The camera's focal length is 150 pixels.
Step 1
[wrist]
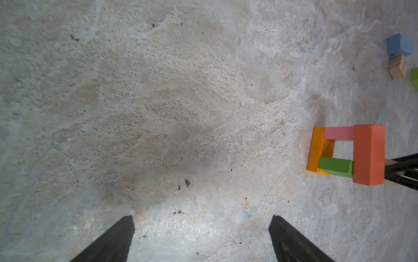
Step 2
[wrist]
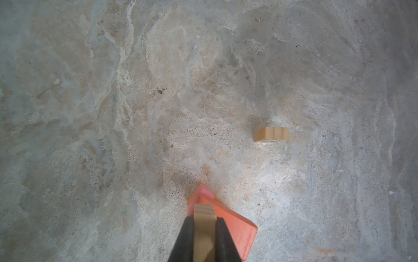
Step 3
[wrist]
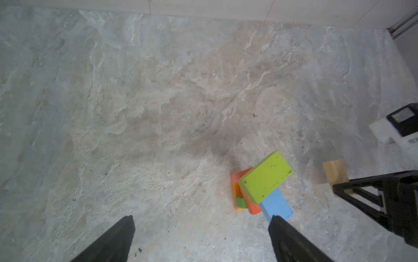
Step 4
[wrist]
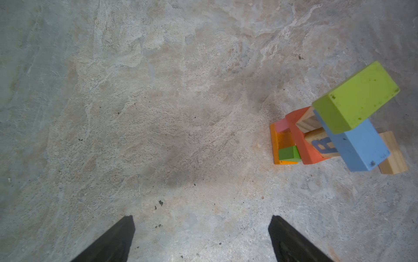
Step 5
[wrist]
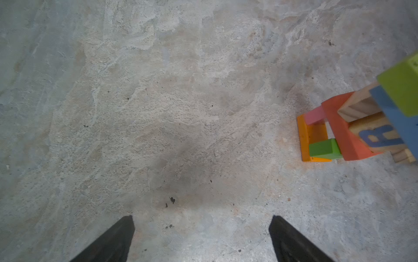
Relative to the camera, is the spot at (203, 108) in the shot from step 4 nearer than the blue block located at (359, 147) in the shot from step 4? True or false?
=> false
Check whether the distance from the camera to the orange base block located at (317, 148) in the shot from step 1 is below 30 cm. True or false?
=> true
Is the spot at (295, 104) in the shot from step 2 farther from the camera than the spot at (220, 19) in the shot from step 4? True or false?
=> false
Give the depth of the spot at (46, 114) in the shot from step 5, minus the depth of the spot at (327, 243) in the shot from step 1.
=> -4.5 cm
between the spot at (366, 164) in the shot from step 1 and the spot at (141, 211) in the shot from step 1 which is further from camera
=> the spot at (366, 164) in the shot from step 1
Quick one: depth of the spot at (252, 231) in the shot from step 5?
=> approximately 17.1 cm
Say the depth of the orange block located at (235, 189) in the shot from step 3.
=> approximately 26.8 cm
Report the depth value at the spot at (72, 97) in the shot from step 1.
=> approximately 10.6 cm
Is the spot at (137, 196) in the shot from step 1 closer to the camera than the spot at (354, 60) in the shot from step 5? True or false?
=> true
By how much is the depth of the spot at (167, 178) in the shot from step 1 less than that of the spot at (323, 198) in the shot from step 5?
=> 5.2 cm
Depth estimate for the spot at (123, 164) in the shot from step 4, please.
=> approximately 20.0 cm
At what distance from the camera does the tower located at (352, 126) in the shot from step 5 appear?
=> approximately 13.4 cm
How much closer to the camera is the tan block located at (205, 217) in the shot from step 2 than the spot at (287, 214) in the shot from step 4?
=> 11.8 cm
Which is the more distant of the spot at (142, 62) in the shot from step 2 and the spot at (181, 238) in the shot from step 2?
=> the spot at (142, 62) in the shot from step 2
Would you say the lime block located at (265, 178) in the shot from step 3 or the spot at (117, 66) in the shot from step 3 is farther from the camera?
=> the spot at (117, 66) in the shot from step 3
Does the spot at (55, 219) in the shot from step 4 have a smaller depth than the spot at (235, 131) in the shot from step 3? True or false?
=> true
